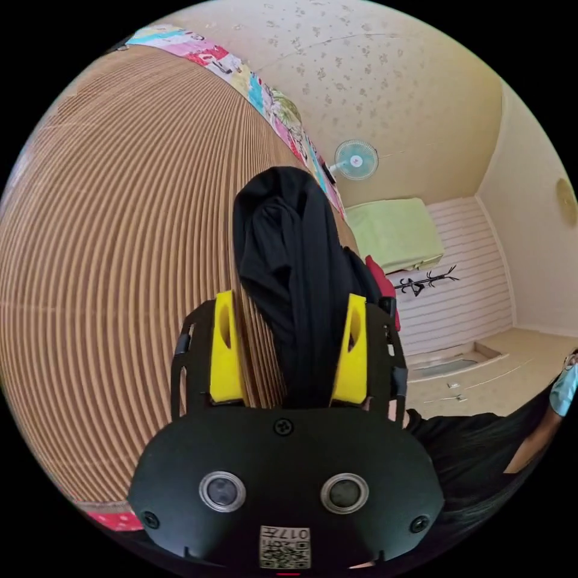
<question>Checking: how far is the point at (175,311) from my camera right now?</question>
<answer>Roughly 114 millimetres</answer>
<question>The point at (370,276) — depth?</question>
<answer>Roughly 573 millimetres</answer>
<question>Pick the nearer of the point at (201,208) and the point at (229,163).</question>
<answer>The point at (201,208)</answer>
<question>which of the point at (412,365) and the point at (220,280) does the camera see from farther away</question>
<answer>The point at (412,365)</answer>
<question>Tell me the distance from the camera to the point at (171,174).</question>
<answer>Roughly 122 millimetres</answer>
<question>distance the point at (220,280) and the point at (229,163)</question>
<answer>Roughly 200 millimetres</answer>
